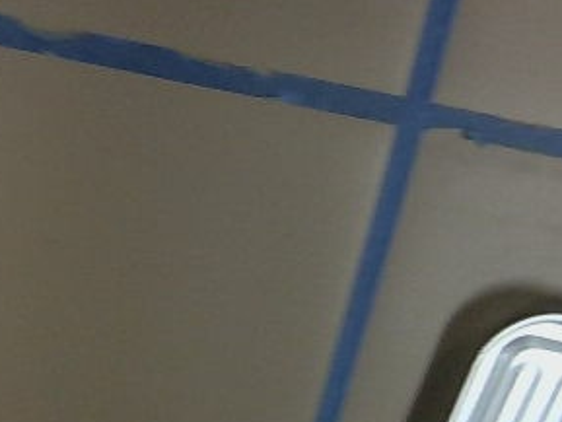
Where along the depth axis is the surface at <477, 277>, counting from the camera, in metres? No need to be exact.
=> about 0.35 metres
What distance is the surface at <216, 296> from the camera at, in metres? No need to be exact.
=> about 0.34 metres
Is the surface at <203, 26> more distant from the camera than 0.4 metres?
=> no
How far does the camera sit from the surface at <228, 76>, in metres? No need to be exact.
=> about 0.31 metres
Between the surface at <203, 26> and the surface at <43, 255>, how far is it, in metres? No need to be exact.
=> about 0.10 metres
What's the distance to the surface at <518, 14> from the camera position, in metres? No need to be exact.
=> about 0.32 metres
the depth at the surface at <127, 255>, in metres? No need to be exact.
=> about 0.32 metres
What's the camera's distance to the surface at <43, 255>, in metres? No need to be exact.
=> about 0.32 metres
